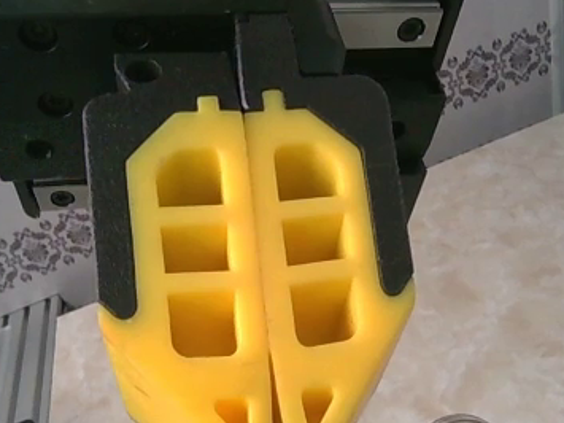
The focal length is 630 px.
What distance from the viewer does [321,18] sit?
122mm

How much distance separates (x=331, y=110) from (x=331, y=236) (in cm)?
2.2

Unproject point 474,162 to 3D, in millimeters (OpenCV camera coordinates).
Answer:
(234, -58, 771)

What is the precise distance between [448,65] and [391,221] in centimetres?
73.5

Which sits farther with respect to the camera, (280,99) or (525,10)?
(525,10)

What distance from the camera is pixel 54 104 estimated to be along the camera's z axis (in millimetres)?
126

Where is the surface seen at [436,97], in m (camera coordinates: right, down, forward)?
(0.036, -0.026, 0.148)

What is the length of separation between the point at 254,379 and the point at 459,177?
0.704 m

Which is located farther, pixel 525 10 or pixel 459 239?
pixel 525 10

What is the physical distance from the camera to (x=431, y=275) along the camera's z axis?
2.080 feet

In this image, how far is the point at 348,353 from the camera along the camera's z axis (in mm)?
96

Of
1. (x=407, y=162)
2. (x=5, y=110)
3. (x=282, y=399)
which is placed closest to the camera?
(x=282, y=399)

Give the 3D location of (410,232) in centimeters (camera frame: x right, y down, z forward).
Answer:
(14.3, 2.5, 69.9)

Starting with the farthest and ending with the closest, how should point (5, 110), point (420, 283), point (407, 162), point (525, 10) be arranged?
point (525, 10) > point (420, 283) > point (407, 162) > point (5, 110)

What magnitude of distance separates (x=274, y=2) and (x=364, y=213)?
4.6 centimetres

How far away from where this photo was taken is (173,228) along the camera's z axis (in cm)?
9.9

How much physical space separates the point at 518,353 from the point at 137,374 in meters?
0.495

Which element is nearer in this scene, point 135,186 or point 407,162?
point 135,186

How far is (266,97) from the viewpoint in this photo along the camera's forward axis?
0.109 metres

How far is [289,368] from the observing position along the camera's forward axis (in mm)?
94

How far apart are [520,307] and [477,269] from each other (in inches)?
2.69

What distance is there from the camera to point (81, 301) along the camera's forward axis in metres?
0.828

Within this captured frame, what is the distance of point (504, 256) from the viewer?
2.048 ft
